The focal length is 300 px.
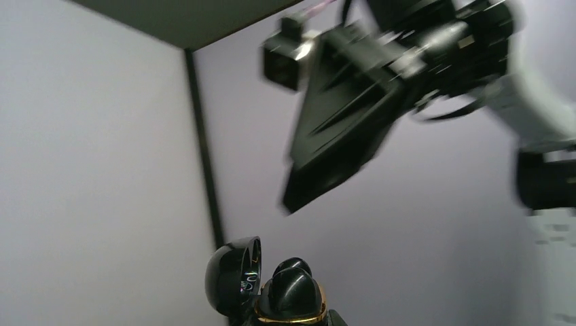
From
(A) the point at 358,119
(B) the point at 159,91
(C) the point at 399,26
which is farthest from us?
(B) the point at 159,91

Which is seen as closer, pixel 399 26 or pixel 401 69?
pixel 401 69

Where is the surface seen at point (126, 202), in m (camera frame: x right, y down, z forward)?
(-0.386, 0.088, 0.689)

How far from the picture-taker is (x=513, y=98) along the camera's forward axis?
1.059 ft

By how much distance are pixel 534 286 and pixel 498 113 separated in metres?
0.48

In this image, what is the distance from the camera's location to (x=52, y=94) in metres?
0.59

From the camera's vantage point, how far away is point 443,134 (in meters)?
0.67

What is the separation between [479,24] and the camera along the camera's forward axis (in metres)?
0.25

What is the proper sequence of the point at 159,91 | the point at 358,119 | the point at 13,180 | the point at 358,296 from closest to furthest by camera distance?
the point at 358,119
the point at 13,180
the point at 358,296
the point at 159,91

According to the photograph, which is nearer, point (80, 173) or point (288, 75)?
point (288, 75)

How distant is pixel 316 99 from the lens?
0.594ft

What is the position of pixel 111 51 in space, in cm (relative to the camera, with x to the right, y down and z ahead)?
(-43.9, -28.0, 71.8)

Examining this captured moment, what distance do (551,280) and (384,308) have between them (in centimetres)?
44.6

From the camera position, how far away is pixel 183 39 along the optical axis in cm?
108.4

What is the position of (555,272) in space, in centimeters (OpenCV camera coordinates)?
(31.7, 12.9, 35.0)

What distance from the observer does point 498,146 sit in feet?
2.05

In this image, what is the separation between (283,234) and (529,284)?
574 millimetres

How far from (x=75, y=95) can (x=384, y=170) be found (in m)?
0.72

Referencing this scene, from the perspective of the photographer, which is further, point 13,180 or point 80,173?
point 80,173

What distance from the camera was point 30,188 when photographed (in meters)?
0.53

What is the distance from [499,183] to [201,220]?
775 mm

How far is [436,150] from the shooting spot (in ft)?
2.22

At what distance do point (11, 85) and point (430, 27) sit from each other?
0.69 metres
